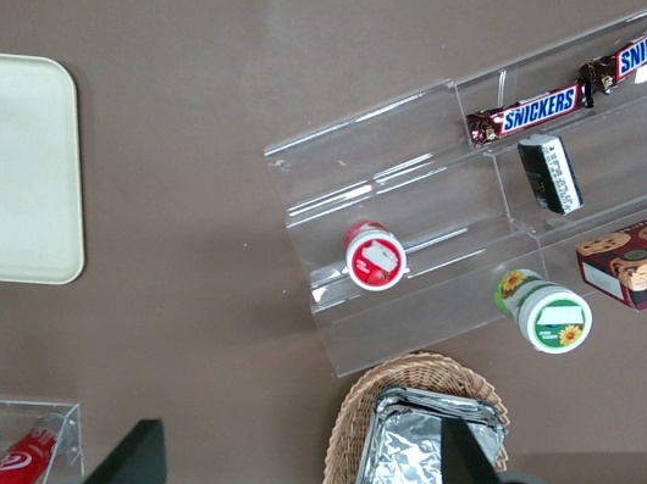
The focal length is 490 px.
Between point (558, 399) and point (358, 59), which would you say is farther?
point (558, 399)

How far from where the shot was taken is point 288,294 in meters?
0.60

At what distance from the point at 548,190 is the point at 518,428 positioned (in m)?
0.35

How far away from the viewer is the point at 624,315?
1.961 feet

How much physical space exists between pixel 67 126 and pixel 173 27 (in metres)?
0.16

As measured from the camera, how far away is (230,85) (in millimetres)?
546

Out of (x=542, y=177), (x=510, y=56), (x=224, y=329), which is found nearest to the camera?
(x=542, y=177)

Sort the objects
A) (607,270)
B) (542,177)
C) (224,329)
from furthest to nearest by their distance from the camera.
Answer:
(224,329), (542,177), (607,270)

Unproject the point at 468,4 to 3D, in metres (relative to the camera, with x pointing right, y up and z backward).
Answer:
(0.156, 0.256, -0.528)

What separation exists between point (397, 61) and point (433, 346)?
13.57 inches

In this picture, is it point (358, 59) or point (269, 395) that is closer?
point (358, 59)

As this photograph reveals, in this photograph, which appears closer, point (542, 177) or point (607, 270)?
point (607, 270)

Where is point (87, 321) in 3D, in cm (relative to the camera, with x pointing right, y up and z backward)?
(-29.2, -9.9, -60.8)

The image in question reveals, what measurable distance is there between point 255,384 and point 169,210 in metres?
0.24

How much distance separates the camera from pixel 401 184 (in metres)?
0.56

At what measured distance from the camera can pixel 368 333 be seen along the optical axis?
50.5 cm

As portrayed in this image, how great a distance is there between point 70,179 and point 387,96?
14.71 inches

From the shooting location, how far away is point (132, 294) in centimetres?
60.0

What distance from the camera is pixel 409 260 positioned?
579mm

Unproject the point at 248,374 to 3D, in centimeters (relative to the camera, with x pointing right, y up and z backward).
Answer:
(-9.6, -17.1, -61.9)

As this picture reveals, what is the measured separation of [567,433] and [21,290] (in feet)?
2.36

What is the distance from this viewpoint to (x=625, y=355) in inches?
24.02

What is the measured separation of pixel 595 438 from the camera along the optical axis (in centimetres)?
63.6
